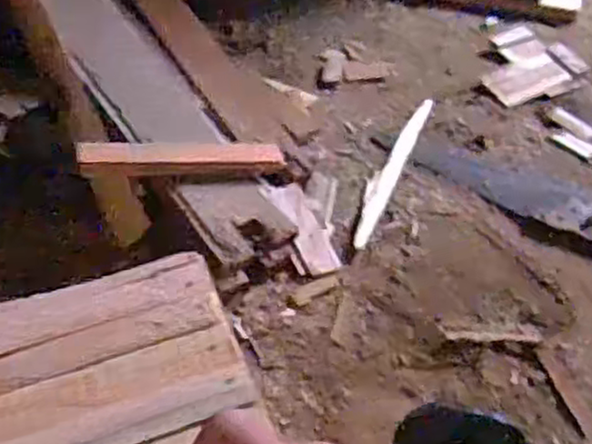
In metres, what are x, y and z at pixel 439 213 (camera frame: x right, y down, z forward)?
(0.249, -0.015, 1.254)

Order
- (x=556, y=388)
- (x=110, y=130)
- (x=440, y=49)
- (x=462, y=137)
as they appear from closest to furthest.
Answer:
1. (x=556, y=388)
2. (x=110, y=130)
3. (x=462, y=137)
4. (x=440, y=49)

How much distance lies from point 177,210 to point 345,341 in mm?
314

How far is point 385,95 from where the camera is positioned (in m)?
1.490

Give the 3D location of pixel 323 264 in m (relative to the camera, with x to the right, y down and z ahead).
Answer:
(0.044, 0.068, 1.167)

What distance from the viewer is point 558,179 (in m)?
1.310

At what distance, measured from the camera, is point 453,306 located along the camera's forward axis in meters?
1.126

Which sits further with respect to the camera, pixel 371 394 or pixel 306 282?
pixel 306 282

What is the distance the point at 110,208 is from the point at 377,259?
0.424 metres

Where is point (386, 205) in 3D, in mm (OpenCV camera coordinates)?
(156, -29, 1255)

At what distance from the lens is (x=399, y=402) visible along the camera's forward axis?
1016 mm

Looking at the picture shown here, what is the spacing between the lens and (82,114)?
3.754ft

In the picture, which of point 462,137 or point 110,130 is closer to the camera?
point 110,130

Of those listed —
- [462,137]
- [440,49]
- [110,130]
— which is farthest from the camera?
[440,49]

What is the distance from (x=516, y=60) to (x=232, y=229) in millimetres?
807

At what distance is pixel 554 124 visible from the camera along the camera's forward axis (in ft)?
4.480

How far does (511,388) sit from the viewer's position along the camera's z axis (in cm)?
102.7

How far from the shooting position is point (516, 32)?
1.553 metres

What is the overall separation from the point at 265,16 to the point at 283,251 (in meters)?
0.687

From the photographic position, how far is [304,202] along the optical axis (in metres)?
1.238

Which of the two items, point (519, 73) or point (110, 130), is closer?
point (110, 130)

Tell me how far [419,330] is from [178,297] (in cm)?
66.0

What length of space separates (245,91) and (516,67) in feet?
1.868
